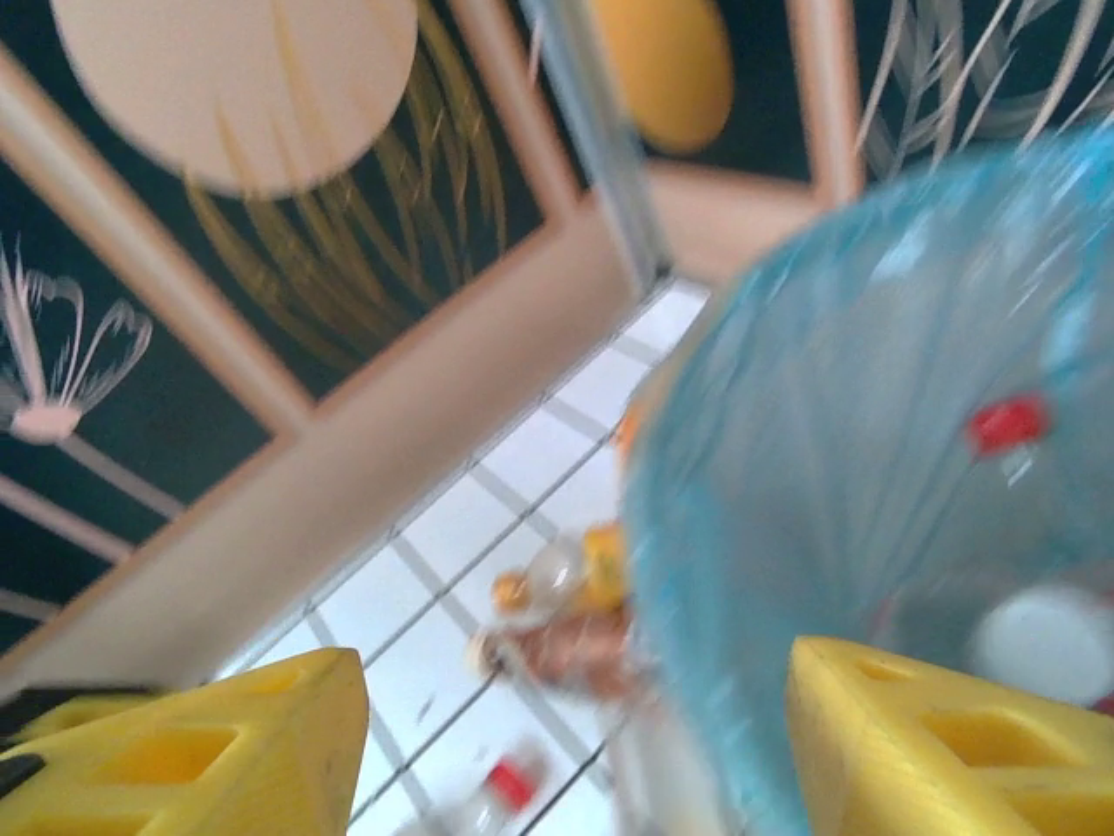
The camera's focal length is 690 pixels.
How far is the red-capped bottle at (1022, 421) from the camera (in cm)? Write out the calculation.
Actual size ~ 3.6 cm
Endpoints: (984, 459), (1044, 400)
Size in the image = sqrt((1044 - 984)**2 + (459 - 400)**2) = 84 px
Depth = focal length * actual size / size in the image = 690 * 3.6 / 84 = 29.6 cm
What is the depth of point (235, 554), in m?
0.66
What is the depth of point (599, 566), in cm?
47.2
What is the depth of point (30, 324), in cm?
49.7
